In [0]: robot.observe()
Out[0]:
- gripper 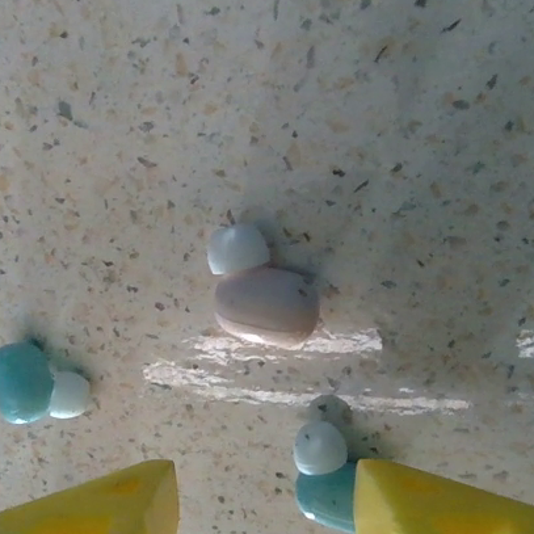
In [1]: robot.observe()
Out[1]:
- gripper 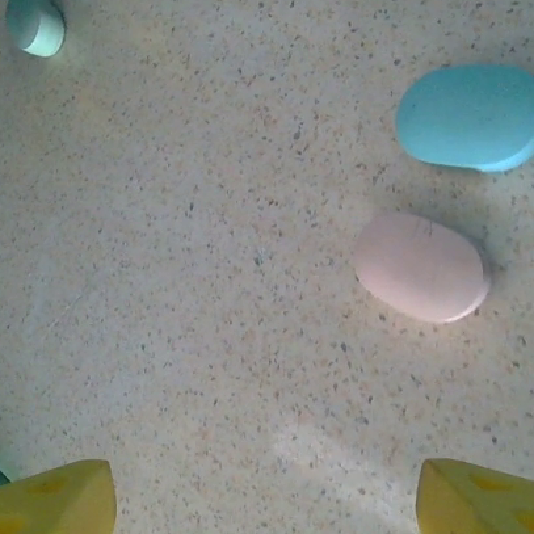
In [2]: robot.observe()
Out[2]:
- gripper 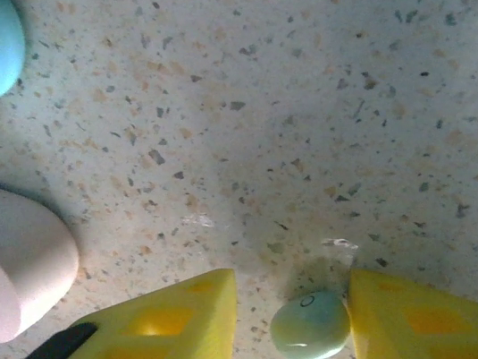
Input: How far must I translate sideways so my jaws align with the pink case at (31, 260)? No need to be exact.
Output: left: 7 cm
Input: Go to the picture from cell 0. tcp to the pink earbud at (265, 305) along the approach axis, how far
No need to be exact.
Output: 2 cm
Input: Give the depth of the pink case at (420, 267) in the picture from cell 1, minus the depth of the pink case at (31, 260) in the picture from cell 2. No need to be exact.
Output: 12 cm
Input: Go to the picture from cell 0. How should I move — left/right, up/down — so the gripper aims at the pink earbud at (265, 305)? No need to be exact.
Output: right: 0 cm, up: 3 cm
